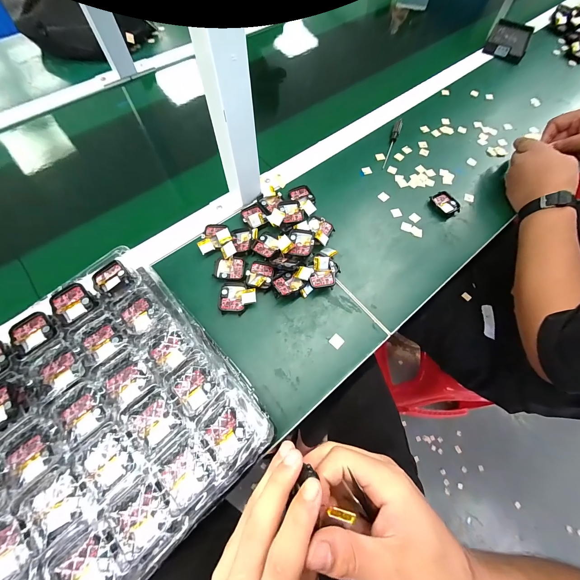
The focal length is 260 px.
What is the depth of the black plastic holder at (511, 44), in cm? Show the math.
Opposite edges: (515, 22), (501, 60)
Physical size parallel to the image plane ~ 9.9 cm
Apparent size = sqrt((515 - 501)**2 + (60 - 22)**2) = 40 px
Distance from the camera = focal length * physical size / apparent size = 260 * 9.9 / 40 = 64.3 cm
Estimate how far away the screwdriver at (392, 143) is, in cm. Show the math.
Opposite edges: (400, 118), (382, 169)
Physical size parallel to the image plane ~ 10.2 cm
Apparent size = sqrt((400 - 382)**2 + (169 - 118)**2) = 54 px
Distance from the camera = focal length * physical size / apparent size = 260 * 10.2 / 54 = 49.1 cm
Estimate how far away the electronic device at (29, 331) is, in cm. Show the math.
Opposite edges: (11, 345), (51, 322)
Physical size parallel to the image plane ~ 5.1 cm
Apparent size = sqrt((51 - 11)**2 + (345 - 322)**2) = 46 px
Distance from the camera = focal length * physical size / apparent size = 260 * 5.1 / 46 = 28.8 cm
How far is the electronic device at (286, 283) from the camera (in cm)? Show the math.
Opposite edges: (272, 284), (305, 284)
Physical size parallel to the image plane ~ 4.5 cm
Apparent size = 305 - 272 = 33 px
Distance from the camera = focal length * physical size / apparent size = 260 * 4.5 / 33 = 35.5 cm
